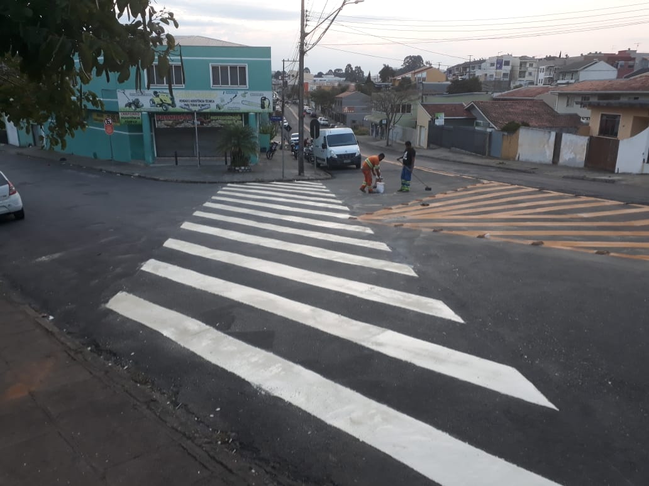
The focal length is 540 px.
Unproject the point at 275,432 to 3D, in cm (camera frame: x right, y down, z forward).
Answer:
(-47, 180, 511)

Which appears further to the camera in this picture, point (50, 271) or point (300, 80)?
point (300, 80)

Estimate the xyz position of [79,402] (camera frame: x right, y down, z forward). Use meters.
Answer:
(-2.53, 1.65, 5.59)

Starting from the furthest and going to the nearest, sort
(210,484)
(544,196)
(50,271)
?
(544,196)
(50,271)
(210,484)

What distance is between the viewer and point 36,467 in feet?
14.8

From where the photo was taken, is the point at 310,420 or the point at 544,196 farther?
the point at 544,196

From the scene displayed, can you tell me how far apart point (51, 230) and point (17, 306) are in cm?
618

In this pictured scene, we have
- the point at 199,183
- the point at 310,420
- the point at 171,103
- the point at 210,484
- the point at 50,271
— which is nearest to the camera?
the point at 210,484

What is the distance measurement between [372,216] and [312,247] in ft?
12.3

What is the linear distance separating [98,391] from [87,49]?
11.5 ft

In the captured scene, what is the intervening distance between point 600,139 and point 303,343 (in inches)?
978

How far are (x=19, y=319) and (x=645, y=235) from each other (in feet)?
40.7

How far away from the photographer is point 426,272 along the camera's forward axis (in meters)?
9.64

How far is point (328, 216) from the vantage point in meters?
15.2

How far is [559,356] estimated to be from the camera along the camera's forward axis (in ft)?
21.1

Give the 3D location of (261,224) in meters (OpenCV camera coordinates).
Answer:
(-1.64, -0.49, 14.16)

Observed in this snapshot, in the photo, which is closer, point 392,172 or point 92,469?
point 92,469

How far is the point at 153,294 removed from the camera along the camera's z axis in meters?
8.92

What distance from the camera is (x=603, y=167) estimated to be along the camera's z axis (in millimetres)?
26609

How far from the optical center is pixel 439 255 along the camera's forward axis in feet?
35.2

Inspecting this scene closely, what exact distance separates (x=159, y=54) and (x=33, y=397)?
392 cm

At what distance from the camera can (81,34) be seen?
5438 millimetres

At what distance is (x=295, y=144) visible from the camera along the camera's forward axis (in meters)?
37.6
